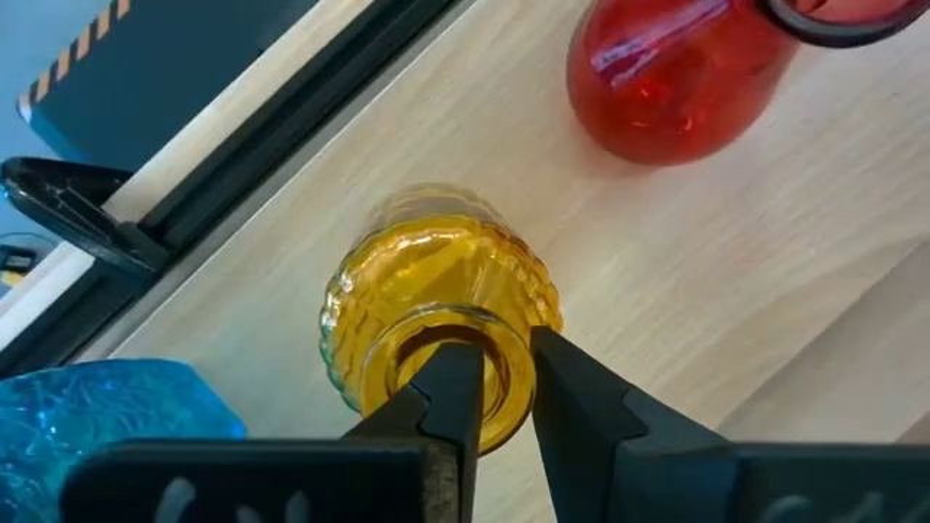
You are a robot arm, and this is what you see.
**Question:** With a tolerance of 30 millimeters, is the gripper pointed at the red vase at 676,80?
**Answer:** No.

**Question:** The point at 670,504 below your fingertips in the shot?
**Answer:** Yes.

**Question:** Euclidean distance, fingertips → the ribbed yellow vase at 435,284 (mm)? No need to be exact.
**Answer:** 23 millimeters.

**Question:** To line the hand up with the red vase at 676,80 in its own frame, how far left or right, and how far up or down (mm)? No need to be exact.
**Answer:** 50 millimeters right, 59 millimeters up.

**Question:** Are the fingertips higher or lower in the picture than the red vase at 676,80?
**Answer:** Lower.

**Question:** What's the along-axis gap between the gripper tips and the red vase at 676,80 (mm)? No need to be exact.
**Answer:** 48 millimeters.

